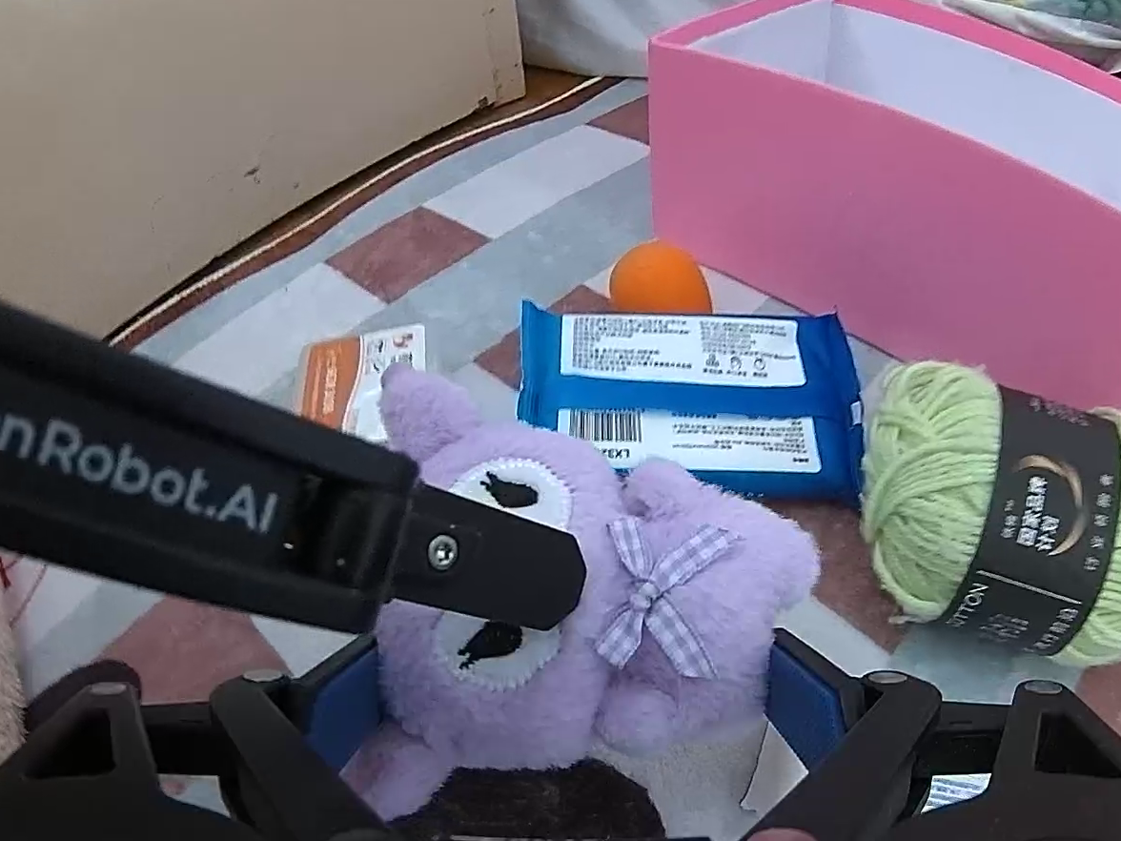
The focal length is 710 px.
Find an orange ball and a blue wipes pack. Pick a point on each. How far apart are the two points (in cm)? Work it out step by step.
Orange ball: pixel (658, 275), depth: about 28.1 cm
Blue wipes pack: pixel (753, 403), depth: about 25.2 cm
Difference in the image plane: about 6.4 cm
Depth difference = 28.1 - 25.2 = 2.9 cm
Distance = sqrt(difference in the image plane^2 + depth difference^2) = sqrt(6.4^2 + 2.9^2) = 7.0 cm
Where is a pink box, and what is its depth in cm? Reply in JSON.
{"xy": [917, 171], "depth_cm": 21.1}
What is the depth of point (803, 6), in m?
0.331
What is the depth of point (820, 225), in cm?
26.1
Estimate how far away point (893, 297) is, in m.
0.259
